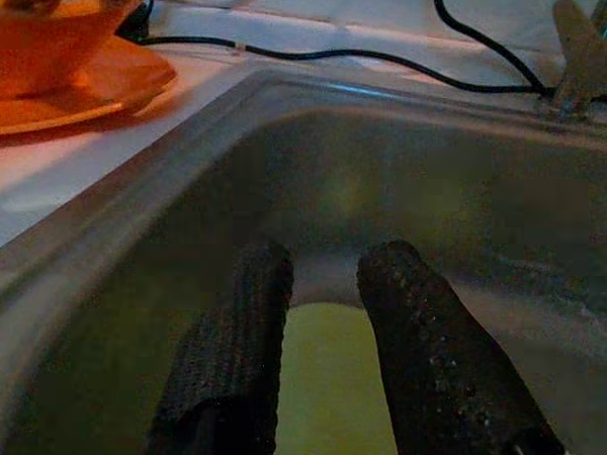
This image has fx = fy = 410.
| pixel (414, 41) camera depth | 36.6 centimetres |
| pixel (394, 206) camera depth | 34.3 centimetres |
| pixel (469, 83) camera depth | 36.4 centimetres |
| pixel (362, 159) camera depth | 32.4 centimetres |
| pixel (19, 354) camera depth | 11.1 centimetres |
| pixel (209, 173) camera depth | 21.9 centimetres |
